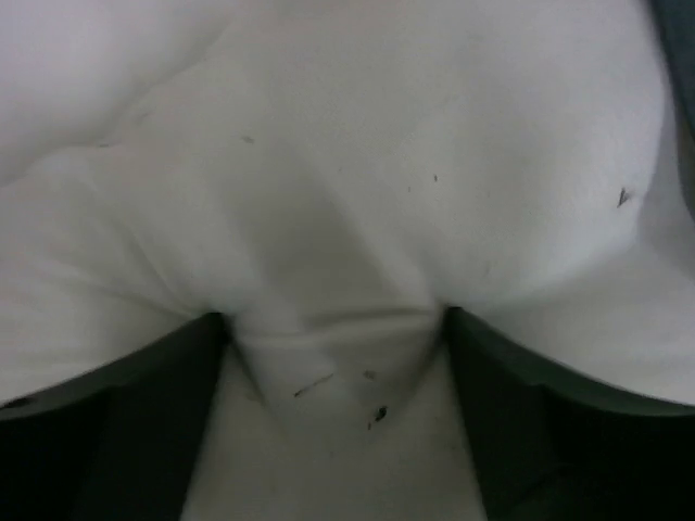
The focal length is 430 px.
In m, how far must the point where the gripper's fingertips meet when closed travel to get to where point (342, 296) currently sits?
0.02

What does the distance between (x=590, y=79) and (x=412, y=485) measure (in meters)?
0.14

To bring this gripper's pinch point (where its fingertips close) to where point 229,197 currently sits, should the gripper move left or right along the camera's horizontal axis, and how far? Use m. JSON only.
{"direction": "left", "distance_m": 0.033}

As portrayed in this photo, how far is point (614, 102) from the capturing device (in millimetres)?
134

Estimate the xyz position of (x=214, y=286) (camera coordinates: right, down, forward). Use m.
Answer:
(-0.042, 0.007, 0.131)

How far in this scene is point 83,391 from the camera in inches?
3.18

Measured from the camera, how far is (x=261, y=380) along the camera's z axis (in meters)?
0.14

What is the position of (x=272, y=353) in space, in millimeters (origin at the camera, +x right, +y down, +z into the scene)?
(-25, 28, 133)

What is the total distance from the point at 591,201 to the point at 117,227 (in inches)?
5.75

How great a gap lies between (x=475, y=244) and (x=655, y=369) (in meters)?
0.07

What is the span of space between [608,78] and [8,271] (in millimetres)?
195

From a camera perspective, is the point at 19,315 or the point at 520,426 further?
the point at 19,315

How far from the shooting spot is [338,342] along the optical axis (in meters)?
0.13

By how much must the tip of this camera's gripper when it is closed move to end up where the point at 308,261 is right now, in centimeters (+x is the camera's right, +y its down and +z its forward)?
(-0.8, -2.0, -1.5)

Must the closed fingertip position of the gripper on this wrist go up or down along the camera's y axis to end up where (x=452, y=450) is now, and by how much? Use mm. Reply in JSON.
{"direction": "down", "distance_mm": 38}

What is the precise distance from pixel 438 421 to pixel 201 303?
82mm

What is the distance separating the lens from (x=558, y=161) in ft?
0.43

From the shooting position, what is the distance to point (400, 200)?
0.433 feet

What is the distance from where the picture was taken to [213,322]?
0.14 meters

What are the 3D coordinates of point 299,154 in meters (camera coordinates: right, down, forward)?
(-0.016, -0.034, 0.134)

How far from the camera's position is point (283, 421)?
134 millimetres

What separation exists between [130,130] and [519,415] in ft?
0.45

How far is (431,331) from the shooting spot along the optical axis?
13.5 cm

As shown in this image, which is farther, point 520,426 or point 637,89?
point 637,89

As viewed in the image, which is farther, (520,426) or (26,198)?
(26,198)
